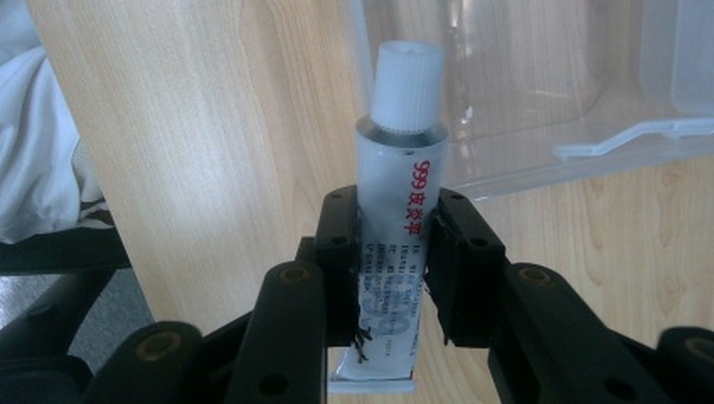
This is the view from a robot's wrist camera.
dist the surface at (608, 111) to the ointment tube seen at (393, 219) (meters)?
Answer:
0.257 meters
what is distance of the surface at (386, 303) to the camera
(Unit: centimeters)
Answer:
9.9 centimeters
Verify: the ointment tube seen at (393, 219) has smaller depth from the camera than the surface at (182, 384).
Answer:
nope
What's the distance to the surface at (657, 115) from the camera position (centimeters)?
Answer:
27.0 centimeters
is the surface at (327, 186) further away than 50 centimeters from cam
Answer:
nope
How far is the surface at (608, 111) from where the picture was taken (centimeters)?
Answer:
26.5 centimeters
